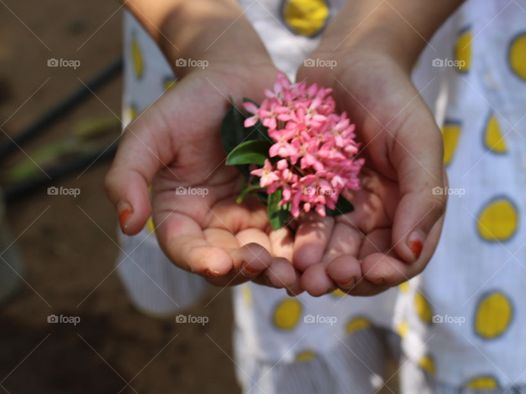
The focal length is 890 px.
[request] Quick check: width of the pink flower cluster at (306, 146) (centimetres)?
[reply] 4.8 centimetres
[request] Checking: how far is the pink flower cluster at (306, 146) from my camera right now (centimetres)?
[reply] 38.2 centimetres
